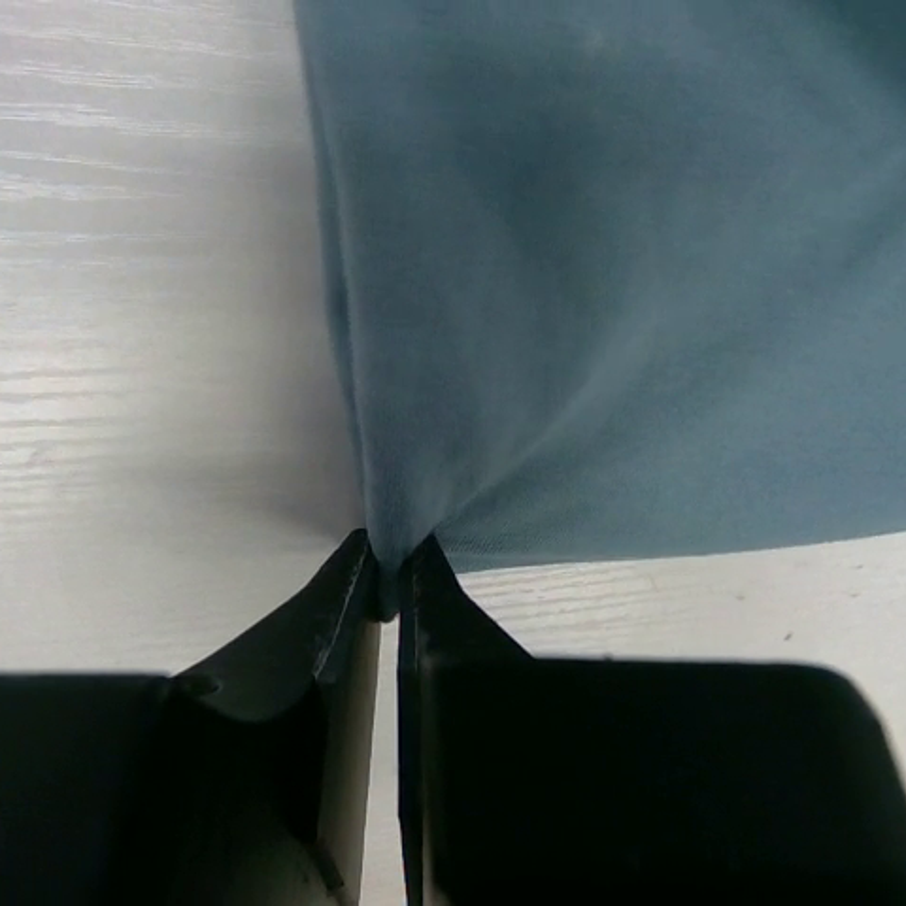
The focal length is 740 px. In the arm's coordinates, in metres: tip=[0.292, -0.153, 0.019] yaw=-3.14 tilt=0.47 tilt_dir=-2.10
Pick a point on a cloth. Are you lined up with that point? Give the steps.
Cloth: pixel (678, 263)
Spot straight below the gripper: (386, 539)
Error right in the image ≈ 0.056 m
Error up in the image ≈ 0.054 m
Image right, in the arm's axes = (cos(yaw), sin(yaw)) = (cos(-3.14), sin(-3.14)) = (-1.000, -0.002)
Image up, in the arm's axes = (-sin(yaw), cos(yaw)) = (0.002, -1.000)
Move = error right × image right + error up × image up = 0.056 × (-1.000, -0.002) + 0.054 × (0.002, -1.000) = (-0.056, -0.054) m
Target = tip + move = (0.292, -0.153) + (-0.056, -0.054) = (0.236, -0.207) m
Length of the move = √((-0.056)² + (-0.054)²) = 0.078 m
Lined up (within 0.02 m)? 0.078 ≥ 0.02, so no
